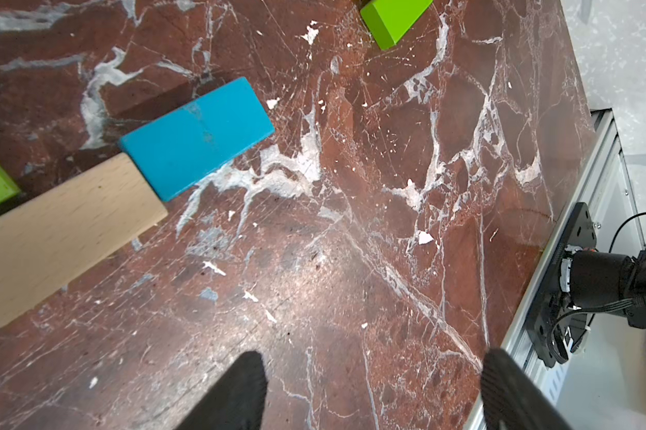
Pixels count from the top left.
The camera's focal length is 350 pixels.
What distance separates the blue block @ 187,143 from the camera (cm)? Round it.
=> 15 cm.
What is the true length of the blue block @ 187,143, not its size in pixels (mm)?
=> 59 mm.
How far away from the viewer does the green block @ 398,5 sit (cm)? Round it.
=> 24 cm.
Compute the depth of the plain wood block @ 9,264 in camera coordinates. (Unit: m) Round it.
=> 0.12 m.
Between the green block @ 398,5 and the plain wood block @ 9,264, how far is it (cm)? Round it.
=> 23 cm.
